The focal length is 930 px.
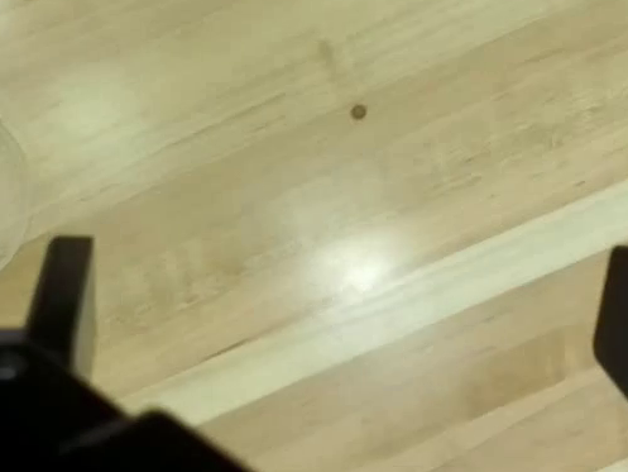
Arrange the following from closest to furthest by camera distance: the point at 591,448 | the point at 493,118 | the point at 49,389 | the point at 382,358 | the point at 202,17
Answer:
1. the point at 49,389
2. the point at 202,17
3. the point at 493,118
4. the point at 382,358
5. the point at 591,448

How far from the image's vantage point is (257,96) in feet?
1.12

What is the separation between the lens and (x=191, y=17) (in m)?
0.32

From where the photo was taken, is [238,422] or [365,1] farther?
[238,422]

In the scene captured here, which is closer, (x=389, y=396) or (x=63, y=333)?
(x=63, y=333)

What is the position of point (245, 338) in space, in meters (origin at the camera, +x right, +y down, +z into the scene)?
(-0.028, 0.041, 0.377)

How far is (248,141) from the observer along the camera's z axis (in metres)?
0.35

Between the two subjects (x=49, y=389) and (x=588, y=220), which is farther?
(x=588, y=220)

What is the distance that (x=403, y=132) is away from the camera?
0.36m

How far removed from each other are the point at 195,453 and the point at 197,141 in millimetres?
258

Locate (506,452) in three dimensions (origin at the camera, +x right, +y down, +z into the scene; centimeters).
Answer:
(8.3, 9.5, 43.2)

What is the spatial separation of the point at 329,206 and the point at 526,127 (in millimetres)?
83

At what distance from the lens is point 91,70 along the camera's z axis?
322mm

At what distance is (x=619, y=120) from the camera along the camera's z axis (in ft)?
1.26

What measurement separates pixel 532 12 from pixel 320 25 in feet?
0.27

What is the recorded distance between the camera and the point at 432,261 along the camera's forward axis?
386 mm

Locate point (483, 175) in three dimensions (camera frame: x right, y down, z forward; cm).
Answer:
(6.5, -2.4, 37.7)

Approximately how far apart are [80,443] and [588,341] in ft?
1.17

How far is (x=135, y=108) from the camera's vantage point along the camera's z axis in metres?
0.33

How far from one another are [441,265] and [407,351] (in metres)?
0.04

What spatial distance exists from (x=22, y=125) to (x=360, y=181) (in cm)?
13.1

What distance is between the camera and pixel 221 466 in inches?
3.56

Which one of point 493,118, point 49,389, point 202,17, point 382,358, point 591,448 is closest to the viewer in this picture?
point 49,389
